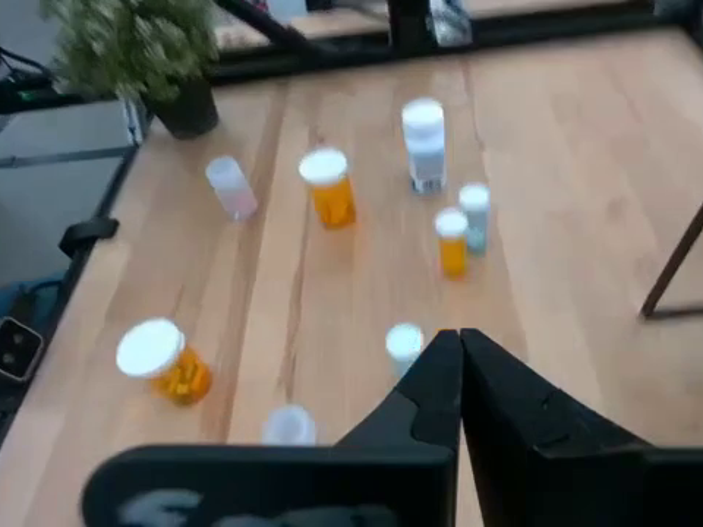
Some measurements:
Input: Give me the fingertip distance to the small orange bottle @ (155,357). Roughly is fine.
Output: 29 cm.
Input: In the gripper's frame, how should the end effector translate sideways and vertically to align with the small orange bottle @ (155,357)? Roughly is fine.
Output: Left 19 cm / down 12 cm.
